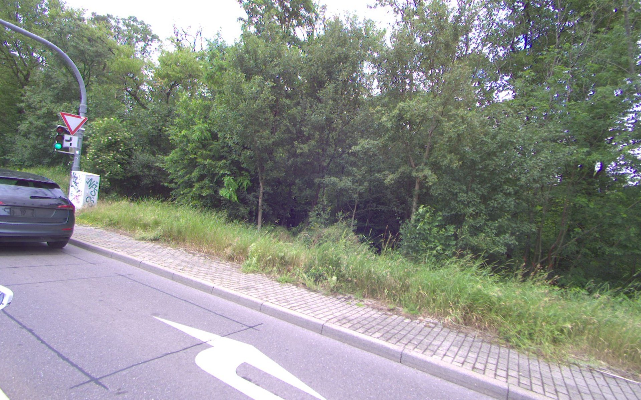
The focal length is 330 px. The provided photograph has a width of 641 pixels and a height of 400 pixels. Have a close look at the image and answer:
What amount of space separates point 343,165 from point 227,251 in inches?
257

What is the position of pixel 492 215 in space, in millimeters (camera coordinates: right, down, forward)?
(4942, 187, 9558)

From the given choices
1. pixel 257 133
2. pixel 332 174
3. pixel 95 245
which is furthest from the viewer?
pixel 332 174

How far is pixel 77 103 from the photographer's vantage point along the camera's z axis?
17.7m

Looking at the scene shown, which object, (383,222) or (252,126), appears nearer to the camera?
(252,126)

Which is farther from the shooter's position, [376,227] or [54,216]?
[376,227]

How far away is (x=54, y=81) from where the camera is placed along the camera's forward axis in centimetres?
1819

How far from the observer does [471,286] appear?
505cm

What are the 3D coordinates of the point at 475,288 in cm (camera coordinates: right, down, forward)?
(222, 110, 476)

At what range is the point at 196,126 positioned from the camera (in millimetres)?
14546

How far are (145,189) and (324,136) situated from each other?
484 inches

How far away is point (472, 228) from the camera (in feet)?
30.1

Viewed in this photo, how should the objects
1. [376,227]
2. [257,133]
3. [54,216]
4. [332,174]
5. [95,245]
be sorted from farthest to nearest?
[376,227], [332,174], [257,133], [95,245], [54,216]

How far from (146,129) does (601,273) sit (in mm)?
20426

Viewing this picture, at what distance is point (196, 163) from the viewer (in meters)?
14.5

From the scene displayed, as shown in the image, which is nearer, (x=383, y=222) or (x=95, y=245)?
(x=95, y=245)

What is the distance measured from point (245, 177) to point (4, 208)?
27.8ft

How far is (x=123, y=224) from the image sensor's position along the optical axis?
9.51m

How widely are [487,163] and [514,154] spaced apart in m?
0.67

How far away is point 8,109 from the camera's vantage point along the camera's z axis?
2269 cm

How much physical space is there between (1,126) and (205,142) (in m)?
20.9

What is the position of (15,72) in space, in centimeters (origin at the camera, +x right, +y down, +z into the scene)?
(-2111, -904, 2270)

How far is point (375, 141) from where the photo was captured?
10165mm
